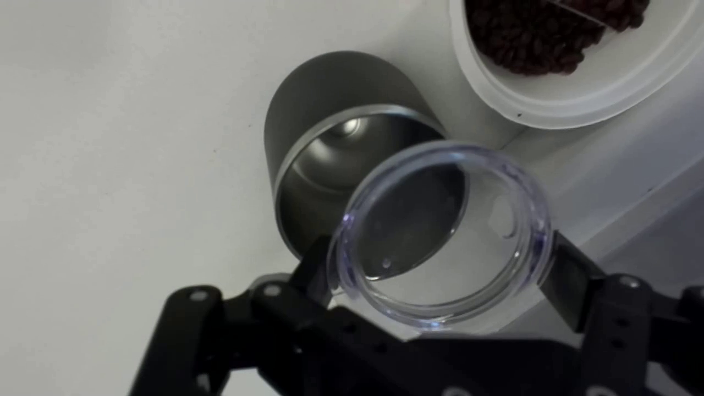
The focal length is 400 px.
From the viewpoint of this photo, the spot at pixel (623,175) is 22.8 cm away.
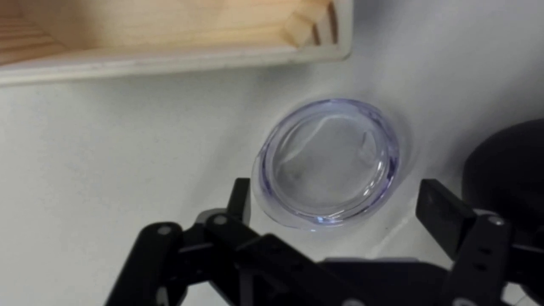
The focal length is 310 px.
From the viewpoint of this photo, the spot at pixel (506,20) is 15.6 cm away.
